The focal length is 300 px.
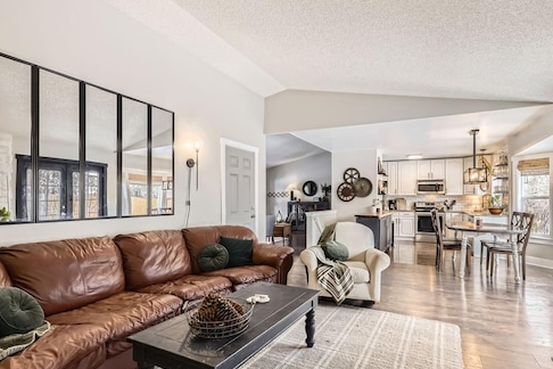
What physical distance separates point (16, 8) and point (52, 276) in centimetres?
198

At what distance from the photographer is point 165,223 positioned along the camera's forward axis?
354 centimetres

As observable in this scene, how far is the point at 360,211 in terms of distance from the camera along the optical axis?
626 centimetres

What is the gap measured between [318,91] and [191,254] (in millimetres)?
3121

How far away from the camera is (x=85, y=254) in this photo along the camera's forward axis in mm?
2428

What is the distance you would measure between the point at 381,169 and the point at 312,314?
207 inches

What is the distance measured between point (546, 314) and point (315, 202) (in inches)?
251

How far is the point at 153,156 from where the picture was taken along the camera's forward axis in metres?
3.43

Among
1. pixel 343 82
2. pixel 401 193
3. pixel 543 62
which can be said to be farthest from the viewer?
pixel 401 193

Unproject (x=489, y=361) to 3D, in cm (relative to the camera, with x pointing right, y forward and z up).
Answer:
(157, 199, -130)

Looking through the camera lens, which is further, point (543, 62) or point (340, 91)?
point (340, 91)

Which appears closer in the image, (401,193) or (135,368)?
(135,368)

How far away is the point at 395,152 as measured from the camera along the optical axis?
267 inches

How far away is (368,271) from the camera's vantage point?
3202 mm

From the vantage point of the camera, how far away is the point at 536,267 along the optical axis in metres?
4.67

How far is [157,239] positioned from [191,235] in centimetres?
45

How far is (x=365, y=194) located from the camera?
619 cm

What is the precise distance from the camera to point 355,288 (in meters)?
3.15

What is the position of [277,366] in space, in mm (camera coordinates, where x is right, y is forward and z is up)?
(11, 2028, -1286)

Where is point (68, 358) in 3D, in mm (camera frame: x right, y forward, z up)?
(-1044, 1539, -885)

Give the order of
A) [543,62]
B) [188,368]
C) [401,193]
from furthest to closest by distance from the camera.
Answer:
[401,193] → [543,62] → [188,368]

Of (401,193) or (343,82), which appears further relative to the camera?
(401,193)

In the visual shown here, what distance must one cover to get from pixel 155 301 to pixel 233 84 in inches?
133
